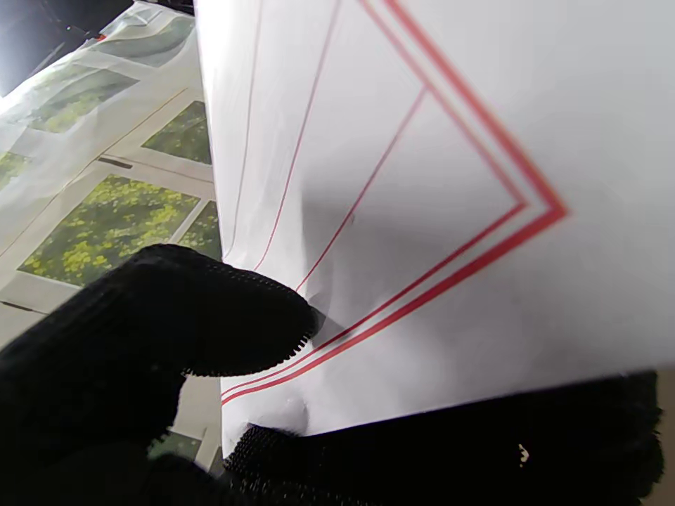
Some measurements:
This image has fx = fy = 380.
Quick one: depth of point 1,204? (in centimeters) 61.3
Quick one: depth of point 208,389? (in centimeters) 42.7
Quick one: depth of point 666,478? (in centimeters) 30.8
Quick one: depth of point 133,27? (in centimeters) 100.3
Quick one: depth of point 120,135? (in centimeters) 71.8
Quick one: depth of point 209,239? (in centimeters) 55.7
